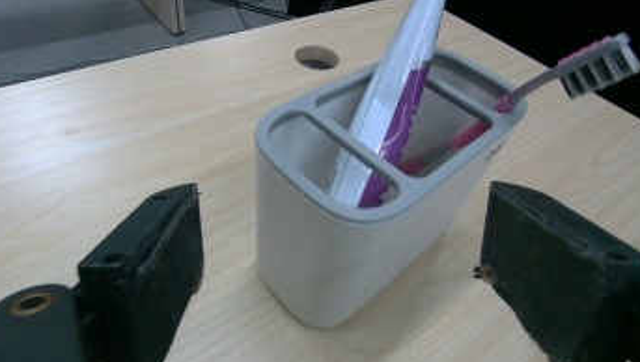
Input: If I'm looking through this camera, how far away is the point at (293, 47)?
Output: ~45.2 cm
Input: Check: the point at (150, 168) nearer than 50 cm to camera?
Output: Yes
Input: At what distance from the camera does the point at (293, 101) appear?
Output: ~19.4 cm
Input: Tell me how far it is between the point at (293, 47) and the point at (545, 148).
Output: ~27.9 cm
Input: Please identify which of the point at (109, 71) and the point at (370, 6) is nearest the camera.
Output: The point at (109, 71)
Input: From where this photo was taken, how far away is the point at (545, 148)?
Output: ~38.7 cm
Input: camera to the point at (325, 342) distance pls
Output: ~23.3 cm
Input: How far is the point at (150, 168) away from the point at (325, 342)?
Output: ~17.9 cm
